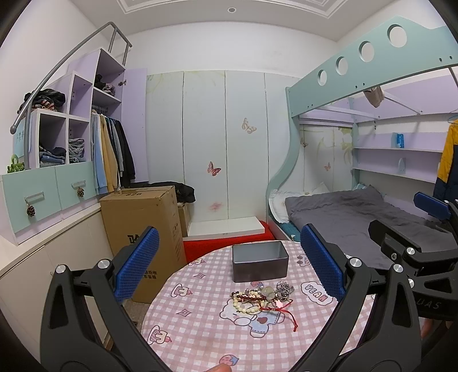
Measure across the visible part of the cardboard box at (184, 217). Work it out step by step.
Physical span ≈ 26.1 cm
Endpoints: (182, 202), (187, 235)
Span in the image = √((187 − 182)² + (235 − 202)²) = 33 px
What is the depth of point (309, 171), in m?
1.688
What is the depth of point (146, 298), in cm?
93.1
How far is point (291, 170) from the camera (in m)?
1.647
